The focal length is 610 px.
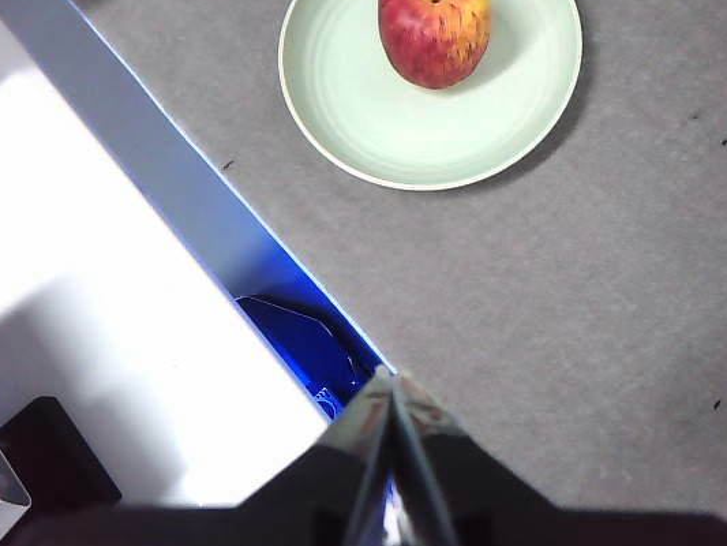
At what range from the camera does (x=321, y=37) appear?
17.49 inches

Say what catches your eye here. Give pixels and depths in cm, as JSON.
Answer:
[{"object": "plate", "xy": [355, 108], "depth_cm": 42.8}]

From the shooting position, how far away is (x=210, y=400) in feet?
1.304

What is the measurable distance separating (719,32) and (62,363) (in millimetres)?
491

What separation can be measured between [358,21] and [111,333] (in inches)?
10.86

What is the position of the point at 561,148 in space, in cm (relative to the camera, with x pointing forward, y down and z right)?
(40.4, -8.3, 13.2)

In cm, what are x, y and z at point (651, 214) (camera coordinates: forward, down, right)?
(38.6, -3.7, 18.4)

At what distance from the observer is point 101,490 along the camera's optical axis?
0.385 m

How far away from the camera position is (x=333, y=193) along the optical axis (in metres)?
0.422

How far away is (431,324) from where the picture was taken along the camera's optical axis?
39.3cm

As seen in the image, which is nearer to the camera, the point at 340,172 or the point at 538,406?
the point at 538,406

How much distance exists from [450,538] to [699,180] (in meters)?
0.383

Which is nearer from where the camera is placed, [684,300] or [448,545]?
[448,545]

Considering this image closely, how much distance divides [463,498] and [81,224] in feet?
1.369

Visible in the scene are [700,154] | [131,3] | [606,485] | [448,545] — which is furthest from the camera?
[131,3]

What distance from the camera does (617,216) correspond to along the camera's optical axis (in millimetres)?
389

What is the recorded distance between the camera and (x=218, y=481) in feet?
1.266

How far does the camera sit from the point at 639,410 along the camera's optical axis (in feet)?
1.191
